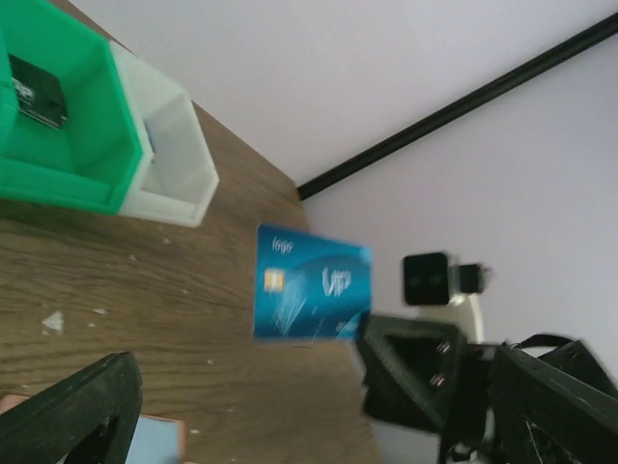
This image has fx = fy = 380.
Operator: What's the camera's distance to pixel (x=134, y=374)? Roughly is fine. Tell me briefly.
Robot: Roughly 4 inches from the viewpoint.
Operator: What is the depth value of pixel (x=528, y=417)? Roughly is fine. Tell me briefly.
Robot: Somewhere near 3 inches.
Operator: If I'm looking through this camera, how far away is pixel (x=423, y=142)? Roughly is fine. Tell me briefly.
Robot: Depth: 37 inches.
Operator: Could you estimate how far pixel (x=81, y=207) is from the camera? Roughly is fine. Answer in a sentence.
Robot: I'd say 13 inches.
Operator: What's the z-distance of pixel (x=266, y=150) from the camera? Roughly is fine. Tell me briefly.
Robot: About 34 inches from the camera.
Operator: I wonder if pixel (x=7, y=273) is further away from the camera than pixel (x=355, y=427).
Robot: No
